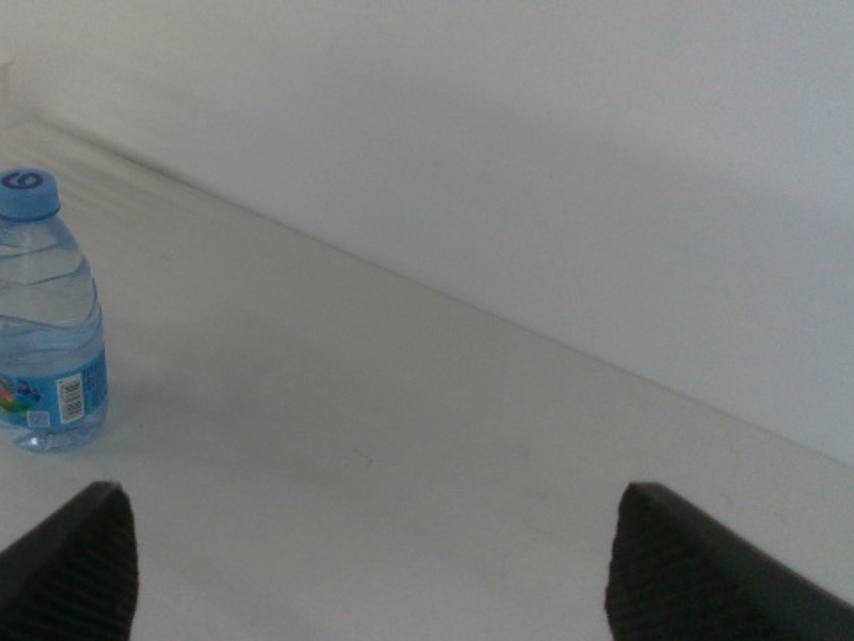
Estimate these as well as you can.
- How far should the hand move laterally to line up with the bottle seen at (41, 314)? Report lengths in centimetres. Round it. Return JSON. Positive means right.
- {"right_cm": -16}
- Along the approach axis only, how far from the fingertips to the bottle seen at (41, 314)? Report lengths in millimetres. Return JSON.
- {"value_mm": 292}
